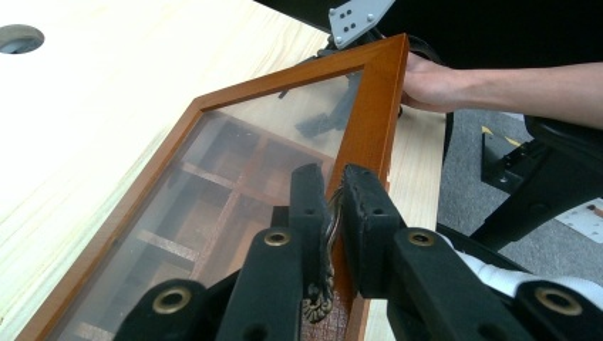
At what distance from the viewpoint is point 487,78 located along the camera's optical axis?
0.34 meters

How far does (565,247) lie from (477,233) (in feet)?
3.74

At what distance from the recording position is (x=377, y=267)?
0.260 ft

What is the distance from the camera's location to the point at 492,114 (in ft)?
5.59

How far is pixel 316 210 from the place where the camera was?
0.08 metres

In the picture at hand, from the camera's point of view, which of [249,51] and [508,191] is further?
[508,191]

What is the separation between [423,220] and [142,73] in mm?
370

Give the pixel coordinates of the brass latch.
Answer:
(329, 242)

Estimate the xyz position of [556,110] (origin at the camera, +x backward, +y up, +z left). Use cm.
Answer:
(-33.2, 6.6, -27.7)

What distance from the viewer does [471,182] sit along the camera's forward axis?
140.2 cm

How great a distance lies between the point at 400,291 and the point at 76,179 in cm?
31.2

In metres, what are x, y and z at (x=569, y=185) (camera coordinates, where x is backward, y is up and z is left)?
(-0.415, -0.020, -0.363)

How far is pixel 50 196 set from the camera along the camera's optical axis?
10.56 inches

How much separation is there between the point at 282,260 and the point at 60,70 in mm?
397

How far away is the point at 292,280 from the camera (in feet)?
0.20

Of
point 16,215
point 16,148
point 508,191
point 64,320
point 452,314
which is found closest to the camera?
point 452,314

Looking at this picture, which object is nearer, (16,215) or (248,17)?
(16,215)

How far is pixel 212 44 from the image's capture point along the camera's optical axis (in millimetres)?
416
